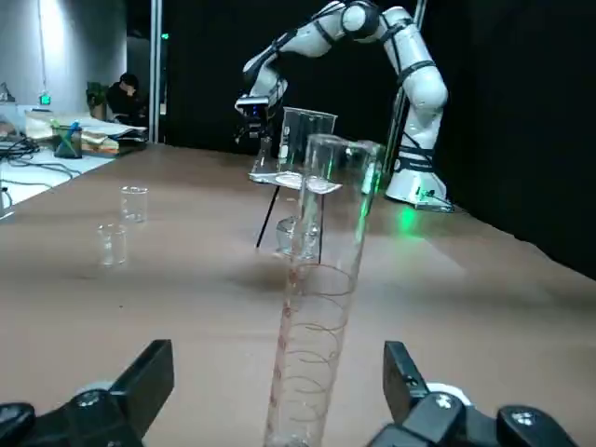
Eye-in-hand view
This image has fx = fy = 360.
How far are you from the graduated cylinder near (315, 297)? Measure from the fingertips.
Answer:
2.6 centimeters.
